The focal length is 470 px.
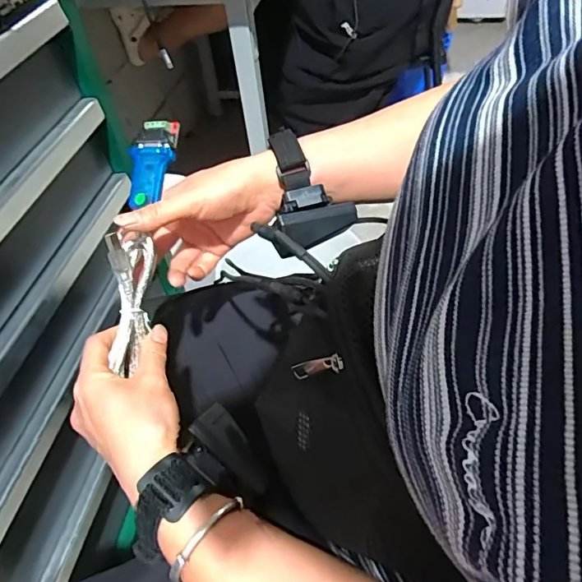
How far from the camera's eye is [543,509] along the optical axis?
114 millimetres

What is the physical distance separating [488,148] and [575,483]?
15.2cm

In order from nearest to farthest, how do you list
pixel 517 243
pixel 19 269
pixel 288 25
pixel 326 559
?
1. pixel 517 243
2. pixel 326 559
3. pixel 19 269
4. pixel 288 25

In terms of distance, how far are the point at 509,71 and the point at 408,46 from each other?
106.8cm

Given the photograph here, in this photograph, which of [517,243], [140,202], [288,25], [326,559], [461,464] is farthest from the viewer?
[288,25]

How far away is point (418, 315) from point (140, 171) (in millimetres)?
288

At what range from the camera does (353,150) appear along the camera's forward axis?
0.395 meters

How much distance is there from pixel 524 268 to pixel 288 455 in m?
0.218

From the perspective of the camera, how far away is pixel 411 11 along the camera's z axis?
1.095 metres

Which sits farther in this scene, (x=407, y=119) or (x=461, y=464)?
(x=407, y=119)

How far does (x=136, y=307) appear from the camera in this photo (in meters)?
0.378

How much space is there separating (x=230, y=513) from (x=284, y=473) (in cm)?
5.0

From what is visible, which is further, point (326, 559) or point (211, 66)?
point (211, 66)

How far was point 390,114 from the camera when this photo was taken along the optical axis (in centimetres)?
40.3

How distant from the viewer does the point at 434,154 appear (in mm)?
247

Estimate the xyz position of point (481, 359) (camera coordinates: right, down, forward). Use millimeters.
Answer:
(63, 23, 155)

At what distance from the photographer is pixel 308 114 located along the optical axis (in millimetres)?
1345

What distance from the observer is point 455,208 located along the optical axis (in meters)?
0.220

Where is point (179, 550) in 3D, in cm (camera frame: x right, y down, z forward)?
(-6.5, 15.2, 27.4)

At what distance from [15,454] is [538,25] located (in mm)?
590

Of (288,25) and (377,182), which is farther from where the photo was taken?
(288,25)

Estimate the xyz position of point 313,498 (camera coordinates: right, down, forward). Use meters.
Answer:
(0.014, 0.131, 0.297)

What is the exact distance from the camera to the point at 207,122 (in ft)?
6.694
